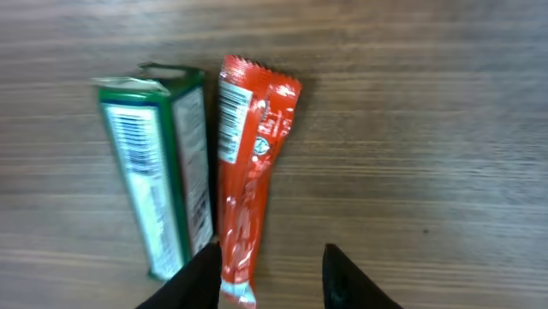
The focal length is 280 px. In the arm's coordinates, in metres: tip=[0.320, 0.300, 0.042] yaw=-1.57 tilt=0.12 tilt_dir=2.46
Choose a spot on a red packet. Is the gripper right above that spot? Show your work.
Red packet: pixel (249, 172)
Spot straight below the gripper: (279, 171)
Offset right in the image ≈ -0.012 m
Offset up in the image ≈ 0.008 m
Image right, in the arm's axes = (cos(yaw), sin(yaw)) = (cos(-1.57), sin(-1.57)) = (0.001, -1.000)
Image up, in the arm's axes = (-sin(yaw), cos(yaw)) = (1.000, 0.001)
Move = offset right × image right + offset up × image up = -0.012 × (0.001, -1.000) + 0.008 × (1.000, 0.001) = (0.008, 0.012) m
Goal = tip + move = (0.320, 0.300) + (0.008, 0.012) = (0.328, 0.312) m
Length of the move = √(0.008² + 0.012²) = 0.014 m
Lined up (within 0.02 m)? 0.014 < 0.02, so yes
